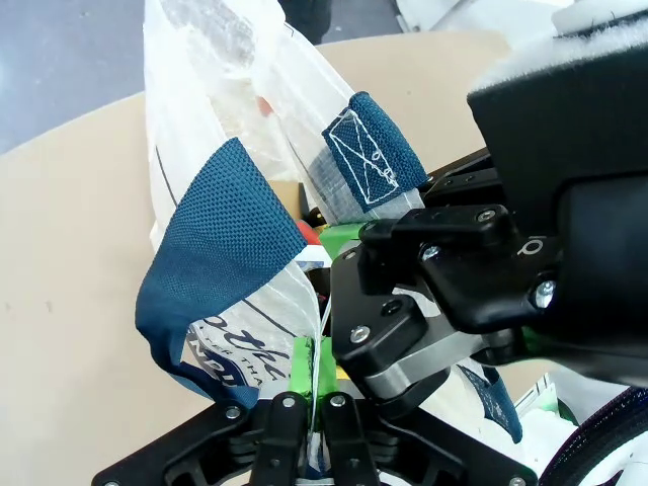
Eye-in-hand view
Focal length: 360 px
Pixel (71, 453) has a depth from the camera of 307 millimetres.
Out of pixel (104, 316) and pixel (514, 280), closest to the camera is pixel (514, 280).
Seen from the camera, pixel (401, 30) lies at a depth of 1679 millimetres.
In camera coordinates, pixel (114, 47) has a depth of 1177 millimetres.
The distance from the camera to pixel (312, 391) comes out to 115 millimetres.
The distance from the camera to pixel (414, 392) comes out to 80 millimetres.
The Euclidean distance from pixel (114, 47) to pixel (71, 453) measures 1567 millimetres.
